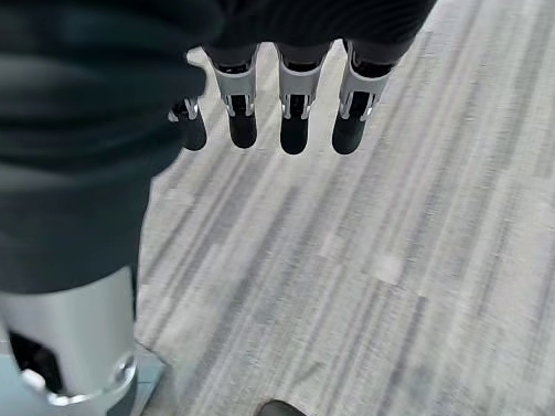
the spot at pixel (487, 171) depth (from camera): 63cm
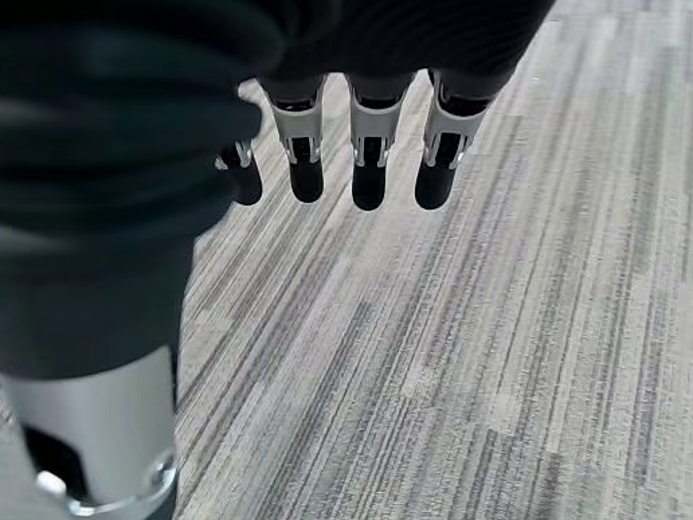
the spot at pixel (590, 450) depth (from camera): 42cm
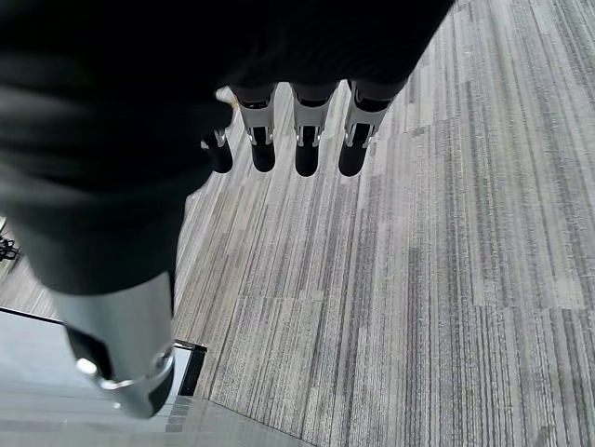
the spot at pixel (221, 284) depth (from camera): 91cm
